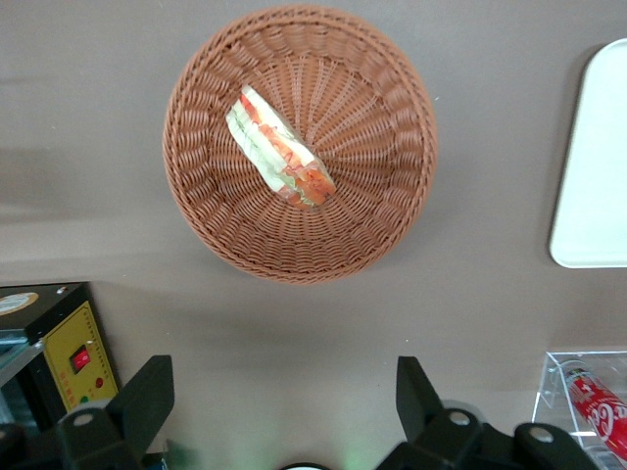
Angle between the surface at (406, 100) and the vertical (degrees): 26 deg
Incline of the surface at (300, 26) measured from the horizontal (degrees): 57 deg
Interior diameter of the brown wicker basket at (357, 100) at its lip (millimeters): 273 millimetres
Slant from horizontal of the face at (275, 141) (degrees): 51 deg
